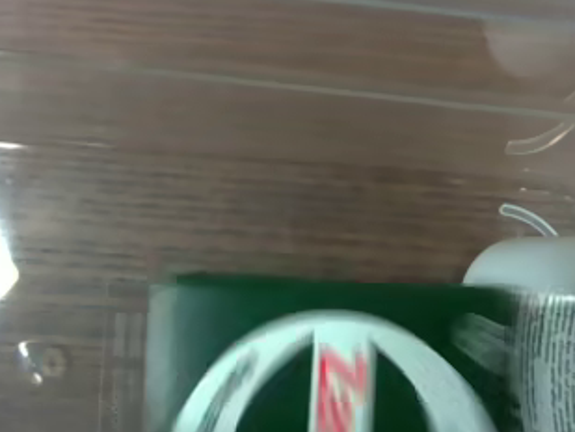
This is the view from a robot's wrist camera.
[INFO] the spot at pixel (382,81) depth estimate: 162 mm.
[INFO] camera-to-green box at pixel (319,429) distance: 101 mm.
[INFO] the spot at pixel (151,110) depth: 164 mm.
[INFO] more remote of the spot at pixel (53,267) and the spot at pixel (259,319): The spot at pixel (53,267).
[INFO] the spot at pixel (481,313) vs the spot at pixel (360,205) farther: The spot at pixel (360,205).
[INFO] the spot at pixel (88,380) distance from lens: 161 mm.
